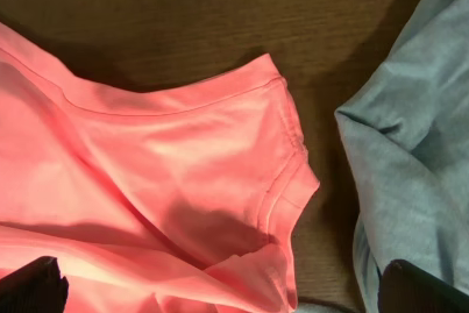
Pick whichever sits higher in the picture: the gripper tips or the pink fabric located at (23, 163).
The pink fabric located at (23, 163).
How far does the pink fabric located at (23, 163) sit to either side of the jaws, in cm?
13.7 cm left.
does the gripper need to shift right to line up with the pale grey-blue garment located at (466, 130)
Yes.
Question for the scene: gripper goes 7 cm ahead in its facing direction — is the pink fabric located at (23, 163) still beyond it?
Yes.
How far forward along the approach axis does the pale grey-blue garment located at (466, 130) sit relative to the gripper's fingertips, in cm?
9.8 cm.
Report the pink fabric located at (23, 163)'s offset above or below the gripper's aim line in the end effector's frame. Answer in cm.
5.1 cm down.
